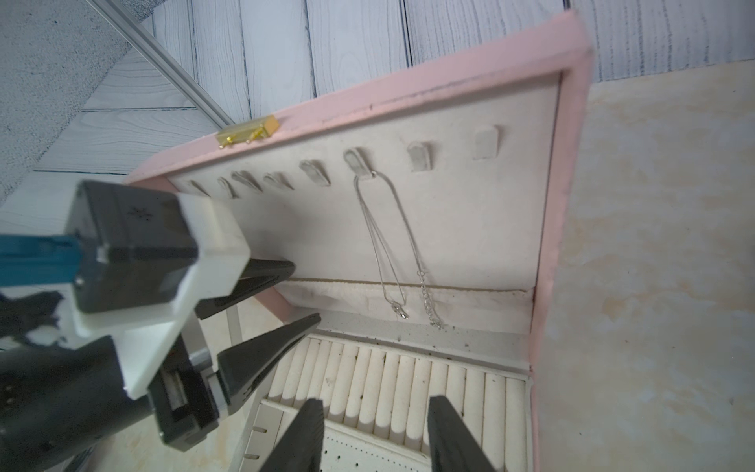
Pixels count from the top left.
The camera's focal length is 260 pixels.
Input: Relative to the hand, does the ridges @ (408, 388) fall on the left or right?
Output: right
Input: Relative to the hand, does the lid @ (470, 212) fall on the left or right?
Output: right
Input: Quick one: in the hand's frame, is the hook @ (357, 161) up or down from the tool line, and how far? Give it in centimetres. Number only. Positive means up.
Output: 6.8
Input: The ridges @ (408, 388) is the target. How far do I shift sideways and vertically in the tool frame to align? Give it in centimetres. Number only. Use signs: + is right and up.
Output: [2.7, -10.0]
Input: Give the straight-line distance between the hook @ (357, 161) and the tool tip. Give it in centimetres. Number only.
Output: 8.9
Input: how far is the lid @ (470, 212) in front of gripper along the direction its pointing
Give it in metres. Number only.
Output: 0.052
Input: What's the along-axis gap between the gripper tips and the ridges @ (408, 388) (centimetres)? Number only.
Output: 8.0
